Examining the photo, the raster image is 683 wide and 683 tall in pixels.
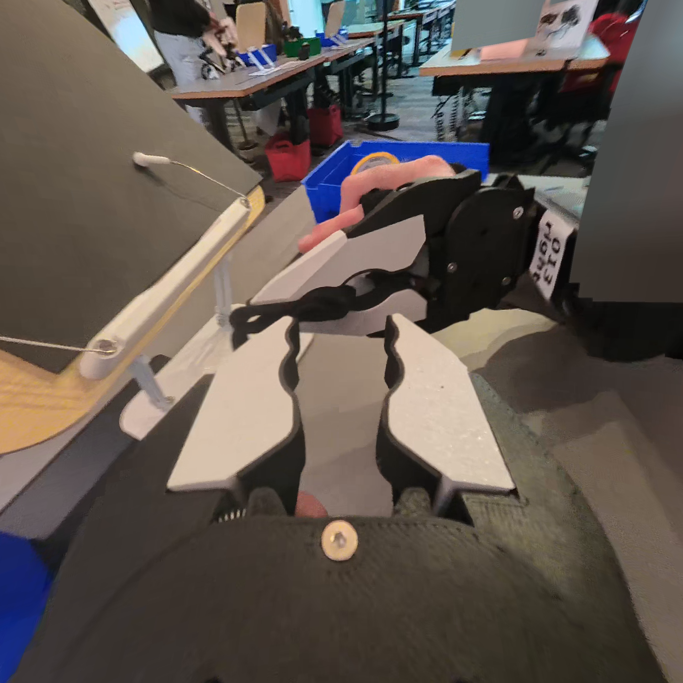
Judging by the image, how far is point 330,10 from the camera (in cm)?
258.1

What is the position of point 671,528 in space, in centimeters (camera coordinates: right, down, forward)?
(26.6, 15.0, 23.1)

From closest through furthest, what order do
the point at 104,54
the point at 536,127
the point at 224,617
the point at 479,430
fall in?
the point at 224,617 → the point at 479,430 → the point at 104,54 → the point at 536,127

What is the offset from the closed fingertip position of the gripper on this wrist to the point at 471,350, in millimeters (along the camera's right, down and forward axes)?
(163, 21, 218)

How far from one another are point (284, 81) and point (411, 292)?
283.1 centimetres

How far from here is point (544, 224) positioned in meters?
0.15

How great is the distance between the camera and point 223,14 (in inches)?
130.97

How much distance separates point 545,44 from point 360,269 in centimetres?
206.1

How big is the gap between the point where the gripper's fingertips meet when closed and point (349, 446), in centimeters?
19.8

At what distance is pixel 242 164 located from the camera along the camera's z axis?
0.33m

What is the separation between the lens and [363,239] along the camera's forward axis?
14.3cm

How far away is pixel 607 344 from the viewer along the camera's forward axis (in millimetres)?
106

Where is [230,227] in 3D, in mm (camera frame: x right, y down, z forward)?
(-102, -104, 263)

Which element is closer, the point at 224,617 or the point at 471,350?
the point at 224,617

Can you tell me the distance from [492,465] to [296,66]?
9.641 ft

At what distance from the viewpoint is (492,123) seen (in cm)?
150.4

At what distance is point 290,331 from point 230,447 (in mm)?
55

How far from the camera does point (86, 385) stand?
0.587 ft

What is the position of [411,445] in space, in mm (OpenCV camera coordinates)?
(17, 25, 69)

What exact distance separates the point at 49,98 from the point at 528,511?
1.268 feet

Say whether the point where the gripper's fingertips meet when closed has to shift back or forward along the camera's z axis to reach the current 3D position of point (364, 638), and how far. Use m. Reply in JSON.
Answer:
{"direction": "back", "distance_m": 0.104}

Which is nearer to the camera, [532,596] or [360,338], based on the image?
[532,596]

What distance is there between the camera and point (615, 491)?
0.25 metres

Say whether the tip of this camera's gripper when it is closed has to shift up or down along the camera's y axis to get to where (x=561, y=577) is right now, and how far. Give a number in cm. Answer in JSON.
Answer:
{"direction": "down", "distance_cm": 5.0}

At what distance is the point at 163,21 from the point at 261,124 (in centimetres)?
117.7

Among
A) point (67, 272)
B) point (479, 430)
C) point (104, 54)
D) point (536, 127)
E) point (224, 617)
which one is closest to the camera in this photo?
point (224, 617)
